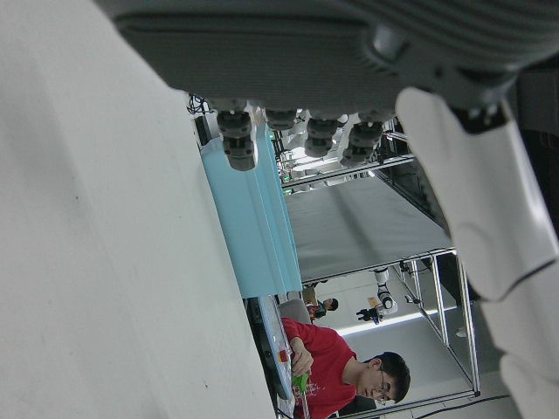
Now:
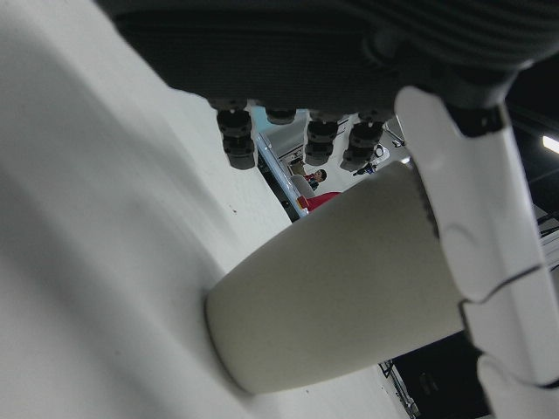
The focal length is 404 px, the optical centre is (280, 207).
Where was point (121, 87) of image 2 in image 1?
[160, 311]
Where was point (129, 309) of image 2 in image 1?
out of view
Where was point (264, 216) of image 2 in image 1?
[234, 379]
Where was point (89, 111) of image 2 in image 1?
[137, 343]
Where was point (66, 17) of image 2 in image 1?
[145, 275]
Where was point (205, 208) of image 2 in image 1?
[184, 390]
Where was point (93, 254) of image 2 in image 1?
out of view
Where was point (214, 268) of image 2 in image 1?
out of view
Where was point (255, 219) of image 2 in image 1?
[224, 386]
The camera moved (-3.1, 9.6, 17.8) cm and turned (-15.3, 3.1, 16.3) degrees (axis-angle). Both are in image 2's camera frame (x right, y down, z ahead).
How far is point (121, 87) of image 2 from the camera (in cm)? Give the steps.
Match in image 1: (160, 311)
Lens distortion: small
With the camera's turn undone = (160, 311) rotated by (15.3, -3.1, -16.3) degrees = (160, 234)
Parallax in y = 234 - 87 = 147 px
Pixels from centre = 234 - 207 = 27 px
Depth = (focal length * move down - pixels from centre * move ahead) / parallax = (404 * 9.6 - 27 * 17.8) / 147 = (3878.4 - 480.6) / 147 = 3397.8 / 147 = 23.1 cm
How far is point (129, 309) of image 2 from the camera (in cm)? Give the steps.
Match in image 1: out of view, so can't triangulate
Depth by eye ~ 12.9 cm
